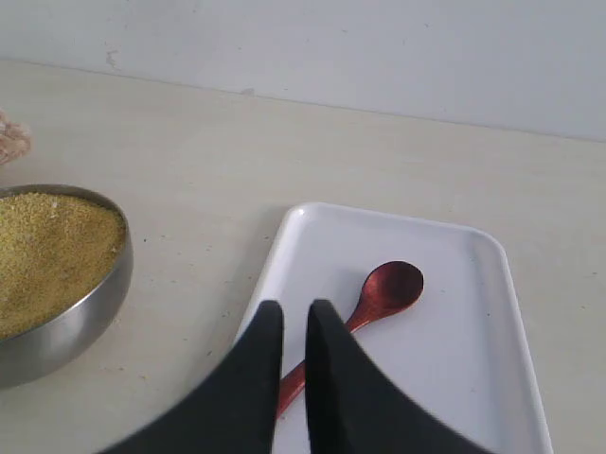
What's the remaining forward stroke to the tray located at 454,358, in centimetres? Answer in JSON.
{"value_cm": 16.8}
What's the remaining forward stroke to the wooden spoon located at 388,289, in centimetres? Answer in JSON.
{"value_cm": 21.2}
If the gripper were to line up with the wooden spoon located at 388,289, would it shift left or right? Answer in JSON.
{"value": "right"}
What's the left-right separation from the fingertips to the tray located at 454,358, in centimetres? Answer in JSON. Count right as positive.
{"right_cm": 11.0}
